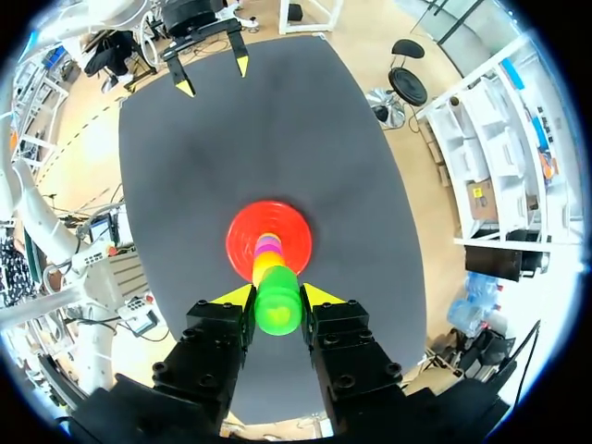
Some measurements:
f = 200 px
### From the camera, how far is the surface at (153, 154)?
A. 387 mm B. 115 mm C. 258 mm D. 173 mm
A.

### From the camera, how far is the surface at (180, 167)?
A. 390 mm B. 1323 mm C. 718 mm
A.

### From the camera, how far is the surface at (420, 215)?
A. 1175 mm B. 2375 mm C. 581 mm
A.

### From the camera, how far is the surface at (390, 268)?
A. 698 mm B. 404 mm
B.

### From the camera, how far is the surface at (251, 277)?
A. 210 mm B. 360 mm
B.

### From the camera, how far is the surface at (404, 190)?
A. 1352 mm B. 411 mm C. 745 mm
B.

